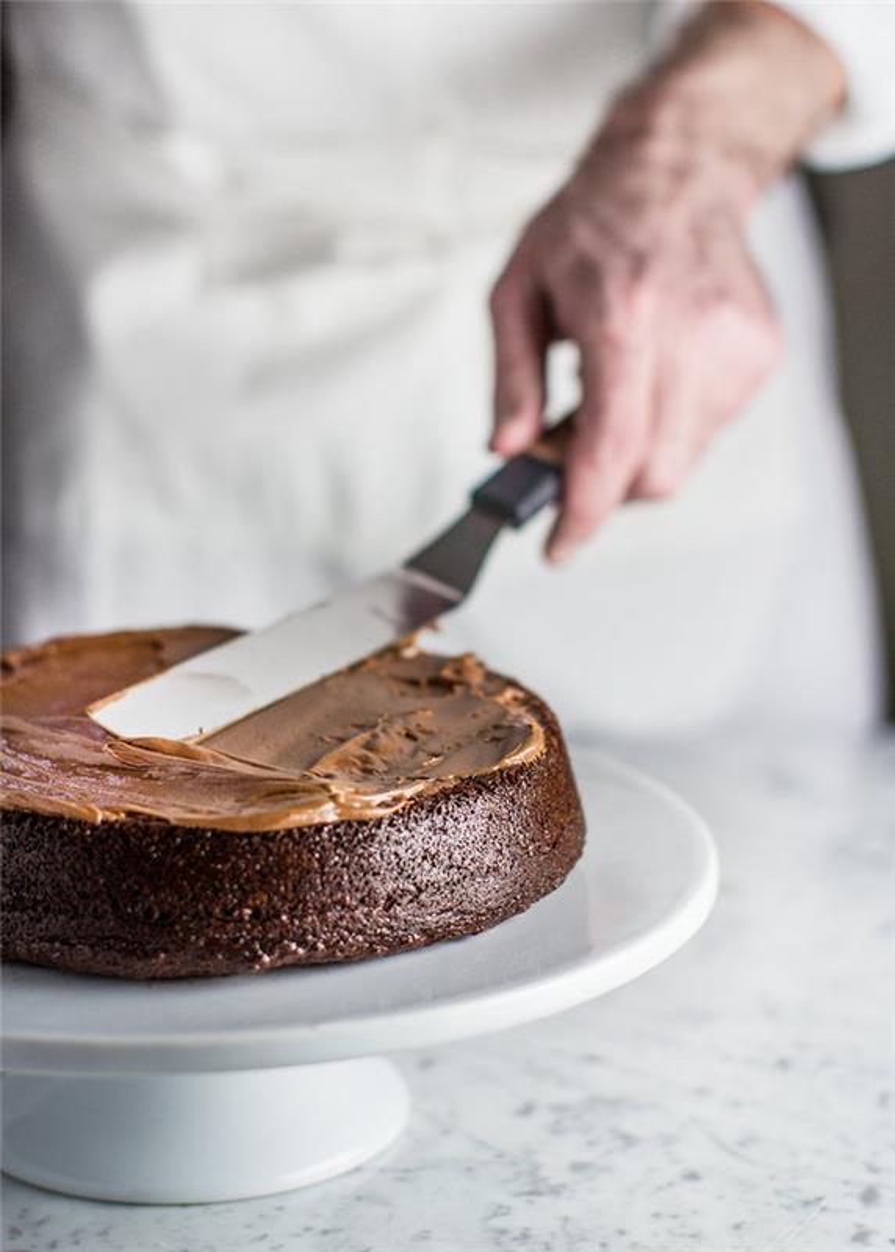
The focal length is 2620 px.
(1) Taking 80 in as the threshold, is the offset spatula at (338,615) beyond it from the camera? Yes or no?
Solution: no
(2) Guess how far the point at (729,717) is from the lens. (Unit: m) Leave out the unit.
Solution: 1.337
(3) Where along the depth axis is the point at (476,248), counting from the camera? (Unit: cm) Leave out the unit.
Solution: 121.8
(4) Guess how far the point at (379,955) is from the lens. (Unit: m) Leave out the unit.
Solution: 0.831
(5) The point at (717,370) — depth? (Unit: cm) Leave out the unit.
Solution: 109.0
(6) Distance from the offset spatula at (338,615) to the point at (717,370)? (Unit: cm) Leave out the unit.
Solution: 22.9
